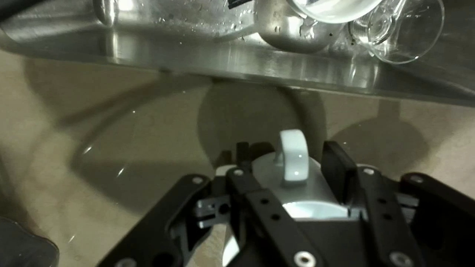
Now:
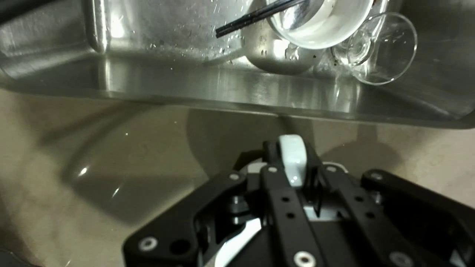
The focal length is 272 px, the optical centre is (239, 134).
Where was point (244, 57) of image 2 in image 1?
[256, 34]
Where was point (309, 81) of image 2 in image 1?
[324, 60]
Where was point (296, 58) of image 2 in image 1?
[311, 35]
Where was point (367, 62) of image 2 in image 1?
[387, 41]
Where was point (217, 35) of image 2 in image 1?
[230, 6]
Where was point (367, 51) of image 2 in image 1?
[388, 29]
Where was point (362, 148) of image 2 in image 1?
[382, 126]
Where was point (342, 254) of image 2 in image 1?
on the gripper
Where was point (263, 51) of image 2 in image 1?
[277, 28]
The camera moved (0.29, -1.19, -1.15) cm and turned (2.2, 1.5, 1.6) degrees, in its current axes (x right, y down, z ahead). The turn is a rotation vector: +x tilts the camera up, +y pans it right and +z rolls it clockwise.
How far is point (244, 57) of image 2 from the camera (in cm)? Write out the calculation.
Same point in image 1: (256, 34)
Lens distortion: small
Corrected for the turn = (256, 34) rotated by (-2.2, -1.5, -1.6) degrees = (246, 45)
Disparity in y = 45 - 57 = -12 px
Pixels from centre = 45 - 134 = -89 px
Depth = (focal length * move down - pixels from centre * move ahead) / disparity = (272 * (-1.19) - (-89) * (-1.15)) / (-12) = (-323.68 - 102.35) / (-12) = -426.03 / (-12) = 35.5 cm
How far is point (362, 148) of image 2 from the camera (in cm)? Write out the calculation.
Same point in image 1: (382, 126)
Lens distortion: small
Corrected for the turn = (382, 126) rotated by (-2.2, -1.5, -1.6) degrees = (373, 133)
Disparity in y = 133 - 148 = -15 px
Pixels from centre = 133 - 134 = -1 px
Depth = (focal length * move down - pixels from centre * move ahead) / disparity = (272 * (-1.19) - (-1) * (-1.15)) / (-15) = (-323.68 - 1.15) / (-15) = -324.83 / (-15) = 21.7 cm
